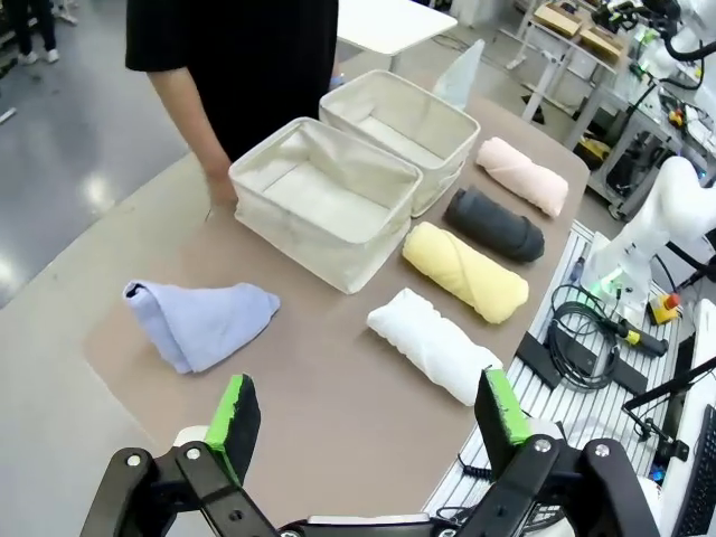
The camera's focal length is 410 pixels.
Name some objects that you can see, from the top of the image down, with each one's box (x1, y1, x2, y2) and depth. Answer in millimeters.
1. cardboard box: [534, 3, 583, 38], 1800 mm
2. cardboard box: [580, 26, 626, 64], 1686 mm
3. white fabric basket: [320, 70, 480, 217], 917 mm
4. white fabric basket: [229, 119, 422, 294], 787 mm
5. pink rolled towel: [477, 138, 568, 217], 829 mm
6. black rolled towel: [443, 187, 544, 262], 752 mm
7. yellow rolled towel: [403, 223, 528, 323], 673 mm
8. blue folded cloth: [124, 281, 280, 374], 507 mm
9. white rolled towel: [367, 289, 502, 406], 594 mm

